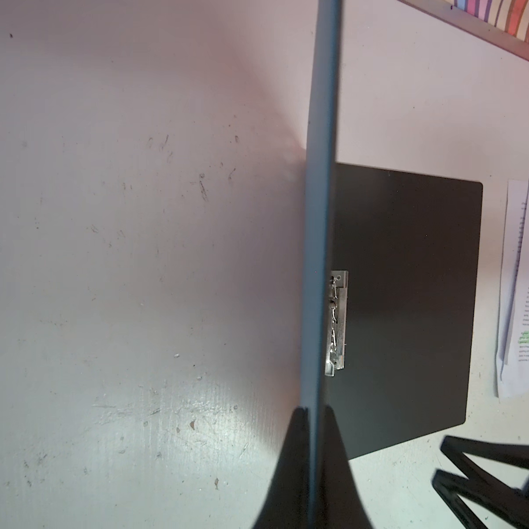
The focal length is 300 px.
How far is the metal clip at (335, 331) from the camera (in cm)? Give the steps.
Physical size ≈ 10.7 cm
Edge pixels: (333, 376), (338, 270)
Size in pixels = √((338 - 333)² + (376 - 270)²) = 106 px
Distance = focal length × physical size / size in pixels = 300 × 10.7 / 106 = 30.3 cm
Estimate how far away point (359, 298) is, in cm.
32.1
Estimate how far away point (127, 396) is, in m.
0.246
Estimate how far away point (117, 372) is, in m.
0.242
